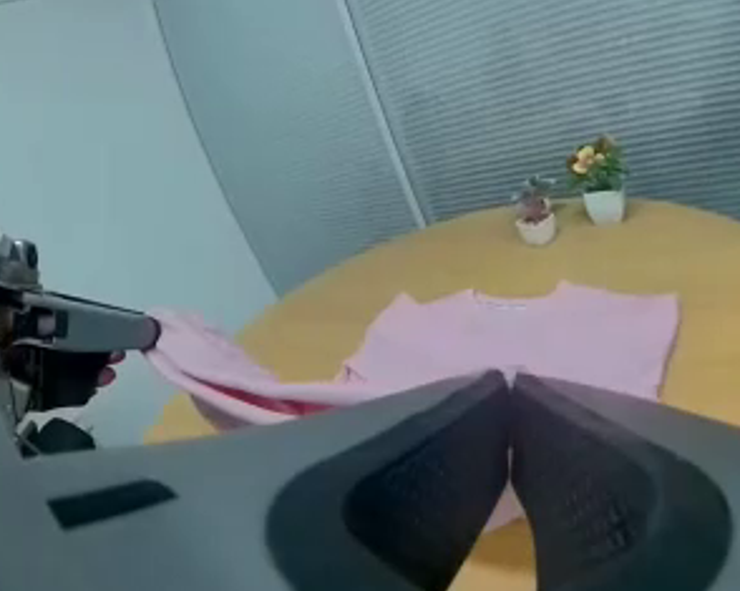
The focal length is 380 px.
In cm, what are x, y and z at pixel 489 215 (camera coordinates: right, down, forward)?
(26.2, -17.6, 81.6)

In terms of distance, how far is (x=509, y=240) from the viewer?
67.9 cm

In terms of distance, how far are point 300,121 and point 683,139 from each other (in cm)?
123.5

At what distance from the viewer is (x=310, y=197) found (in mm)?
1511

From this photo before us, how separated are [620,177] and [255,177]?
1502mm

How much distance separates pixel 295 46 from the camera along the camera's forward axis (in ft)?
3.728

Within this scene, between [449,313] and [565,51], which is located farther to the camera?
[565,51]

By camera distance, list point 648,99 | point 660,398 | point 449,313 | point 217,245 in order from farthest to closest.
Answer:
point 217,245, point 648,99, point 449,313, point 660,398

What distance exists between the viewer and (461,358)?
1.530 feet

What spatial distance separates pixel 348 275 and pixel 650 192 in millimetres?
779

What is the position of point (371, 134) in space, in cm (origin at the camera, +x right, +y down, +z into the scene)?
(-1.7, -49.8, 115.8)

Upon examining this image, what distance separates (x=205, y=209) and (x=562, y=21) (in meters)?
1.728

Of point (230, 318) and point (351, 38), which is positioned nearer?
point (351, 38)

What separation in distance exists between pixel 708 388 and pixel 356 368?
41.7 centimetres

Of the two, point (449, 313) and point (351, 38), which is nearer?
point (449, 313)

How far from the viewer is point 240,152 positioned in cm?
163.1

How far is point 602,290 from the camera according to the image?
1.424ft

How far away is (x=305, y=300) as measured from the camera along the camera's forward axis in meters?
0.838

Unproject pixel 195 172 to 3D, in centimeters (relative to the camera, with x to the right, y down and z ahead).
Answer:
(-85.0, -53.0, 179.9)

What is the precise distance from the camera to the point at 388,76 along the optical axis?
102.1 centimetres

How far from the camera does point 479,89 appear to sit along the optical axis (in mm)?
880

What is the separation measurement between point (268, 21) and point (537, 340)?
4.402ft

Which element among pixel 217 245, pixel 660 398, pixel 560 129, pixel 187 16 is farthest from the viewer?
pixel 217 245
